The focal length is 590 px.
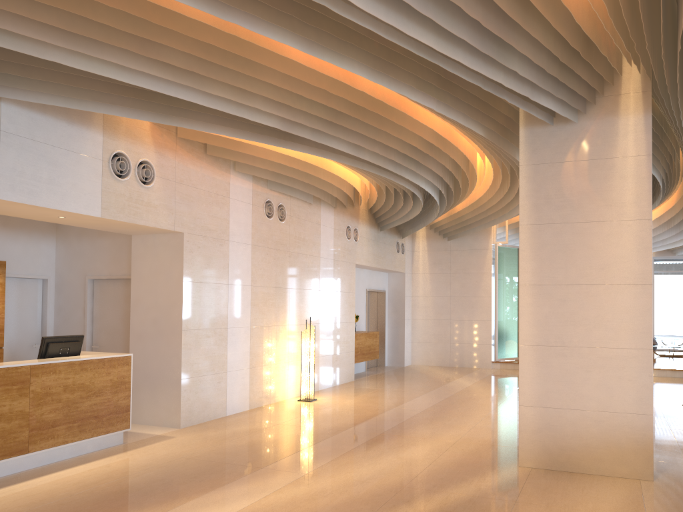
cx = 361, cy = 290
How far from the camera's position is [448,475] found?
5.74 meters

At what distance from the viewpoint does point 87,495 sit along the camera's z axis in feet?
16.5

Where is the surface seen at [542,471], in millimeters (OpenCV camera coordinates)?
(1806, 1816, 5914)

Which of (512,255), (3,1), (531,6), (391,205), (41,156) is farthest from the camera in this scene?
(512,255)

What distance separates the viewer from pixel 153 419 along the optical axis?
314 inches

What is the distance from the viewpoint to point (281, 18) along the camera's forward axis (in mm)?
4135

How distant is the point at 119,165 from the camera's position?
7.06 metres

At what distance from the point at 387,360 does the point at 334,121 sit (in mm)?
10765

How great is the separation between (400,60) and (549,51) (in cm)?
130

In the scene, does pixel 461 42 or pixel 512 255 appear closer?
pixel 461 42

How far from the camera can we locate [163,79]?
17.1ft

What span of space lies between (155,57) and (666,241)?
16.6 m

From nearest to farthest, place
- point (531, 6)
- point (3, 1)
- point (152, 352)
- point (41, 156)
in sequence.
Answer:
1. point (3, 1)
2. point (531, 6)
3. point (41, 156)
4. point (152, 352)

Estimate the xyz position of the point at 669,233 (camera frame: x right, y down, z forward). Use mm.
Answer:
(8542, -1570, 16441)

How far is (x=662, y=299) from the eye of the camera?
21.1 metres

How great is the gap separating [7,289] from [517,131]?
729 centimetres

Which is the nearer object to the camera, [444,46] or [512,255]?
[444,46]

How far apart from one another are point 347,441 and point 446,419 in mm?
2054

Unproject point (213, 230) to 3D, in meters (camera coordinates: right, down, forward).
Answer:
(-2.13, -0.86, 8.46)

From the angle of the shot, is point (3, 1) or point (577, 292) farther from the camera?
point (577, 292)

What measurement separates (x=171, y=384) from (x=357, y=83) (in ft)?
15.0

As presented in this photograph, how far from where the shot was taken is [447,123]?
767 cm

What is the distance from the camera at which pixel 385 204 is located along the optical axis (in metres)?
13.2
